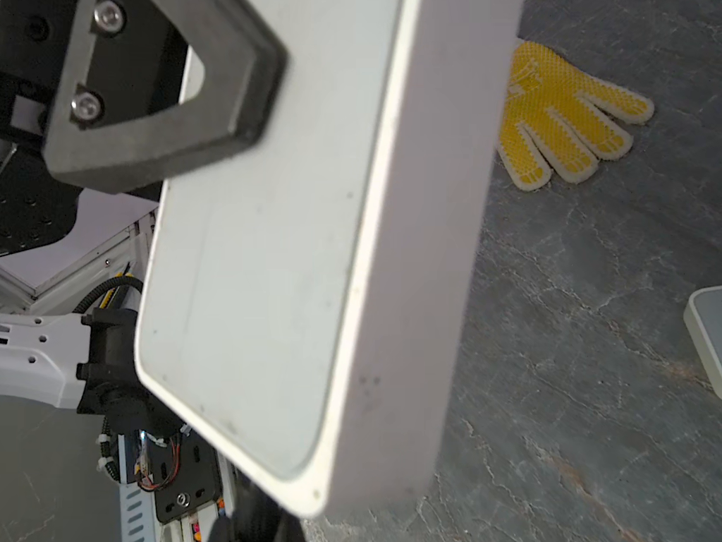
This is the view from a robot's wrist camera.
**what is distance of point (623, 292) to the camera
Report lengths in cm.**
42 cm

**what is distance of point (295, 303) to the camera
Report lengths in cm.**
7 cm

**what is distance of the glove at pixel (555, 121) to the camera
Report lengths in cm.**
52 cm

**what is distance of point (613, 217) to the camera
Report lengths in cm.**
46 cm

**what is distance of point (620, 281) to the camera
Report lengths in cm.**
43 cm

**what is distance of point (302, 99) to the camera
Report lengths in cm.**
8 cm

